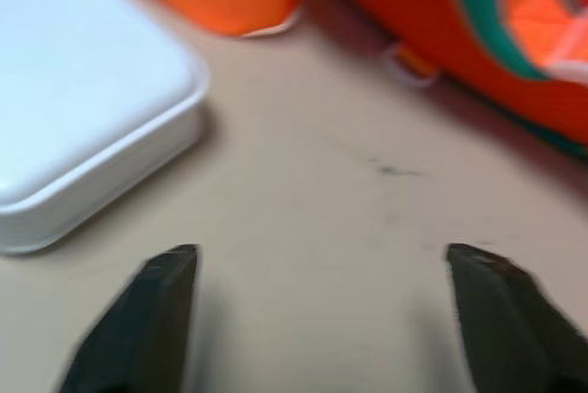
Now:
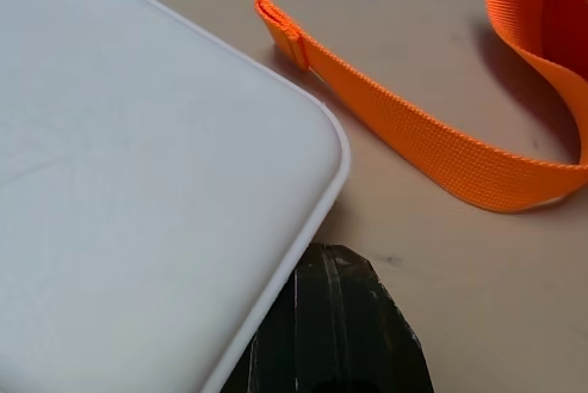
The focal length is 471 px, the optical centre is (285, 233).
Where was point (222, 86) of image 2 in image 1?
out of view
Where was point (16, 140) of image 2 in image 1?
out of view
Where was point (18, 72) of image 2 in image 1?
out of view
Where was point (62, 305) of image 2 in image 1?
out of view
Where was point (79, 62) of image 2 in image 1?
out of view
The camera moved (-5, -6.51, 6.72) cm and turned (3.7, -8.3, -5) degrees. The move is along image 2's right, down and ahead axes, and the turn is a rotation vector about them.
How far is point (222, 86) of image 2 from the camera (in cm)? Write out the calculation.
Same point in image 1: out of view, so can't triangulate
Estimated depth: about 11.8 cm
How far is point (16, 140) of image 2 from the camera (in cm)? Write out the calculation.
Same point in image 1: out of view, so can't triangulate
Estimated depth: about 10.2 cm
